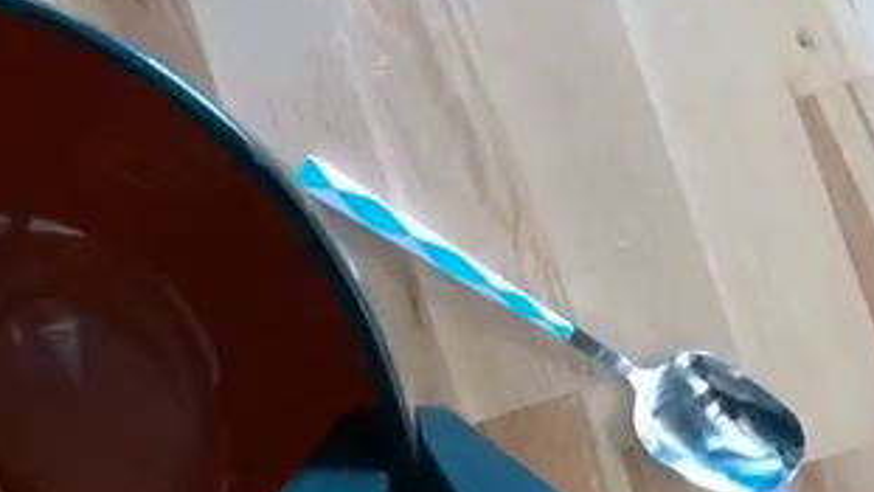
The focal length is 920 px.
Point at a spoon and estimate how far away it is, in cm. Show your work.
Position in the image: (718, 431)
Edge pixels: (310, 157), (790, 477)
Size in pixels = √((790 − 310)² + (477 − 157)²) = 577 px
Physical size ≈ 17.8 cm
Depth = focal length × physical size / size in pixels = 920 × 17.8 / 577 = 28.4 cm
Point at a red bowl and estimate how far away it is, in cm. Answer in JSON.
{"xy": [7, 350], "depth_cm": 14.1}
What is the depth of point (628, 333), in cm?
29.6
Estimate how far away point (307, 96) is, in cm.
30.6
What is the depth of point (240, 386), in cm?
13.5
